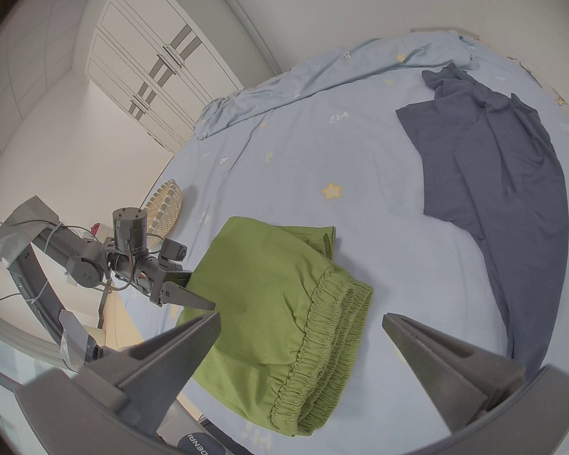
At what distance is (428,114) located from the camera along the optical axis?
0.252 meters

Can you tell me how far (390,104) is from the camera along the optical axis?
33.0 centimetres

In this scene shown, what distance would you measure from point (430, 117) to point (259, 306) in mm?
448

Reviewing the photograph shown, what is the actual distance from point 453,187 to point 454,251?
9.5cm

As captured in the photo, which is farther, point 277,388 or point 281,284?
point 281,284

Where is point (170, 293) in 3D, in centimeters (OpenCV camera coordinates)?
(-15.3, 8.6, 20.8)

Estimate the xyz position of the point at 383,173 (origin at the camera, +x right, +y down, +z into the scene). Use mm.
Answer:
(161, -90, 259)

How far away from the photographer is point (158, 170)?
3059 millimetres

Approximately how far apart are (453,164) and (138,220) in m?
0.484

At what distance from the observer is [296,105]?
0.551 metres

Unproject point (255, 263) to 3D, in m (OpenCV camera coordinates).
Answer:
(-0.040, 0.049, 0.241)

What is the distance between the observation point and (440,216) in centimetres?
18.0

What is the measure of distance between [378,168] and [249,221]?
0.239 meters

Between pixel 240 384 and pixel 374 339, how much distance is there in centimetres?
15.7

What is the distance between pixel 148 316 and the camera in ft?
1.324

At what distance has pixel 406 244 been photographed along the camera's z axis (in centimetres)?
19.3

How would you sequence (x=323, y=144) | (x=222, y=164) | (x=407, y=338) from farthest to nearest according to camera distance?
(x=222, y=164)
(x=323, y=144)
(x=407, y=338)

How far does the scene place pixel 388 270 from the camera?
7.54 inches

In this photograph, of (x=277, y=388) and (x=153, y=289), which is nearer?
(x=277, y=388)

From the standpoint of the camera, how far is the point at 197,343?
0.223 feet

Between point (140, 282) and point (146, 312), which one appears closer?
point (140, 282)

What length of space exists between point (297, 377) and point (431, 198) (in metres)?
0.272

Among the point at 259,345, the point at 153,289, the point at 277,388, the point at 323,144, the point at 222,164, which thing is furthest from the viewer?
the point at 222,164
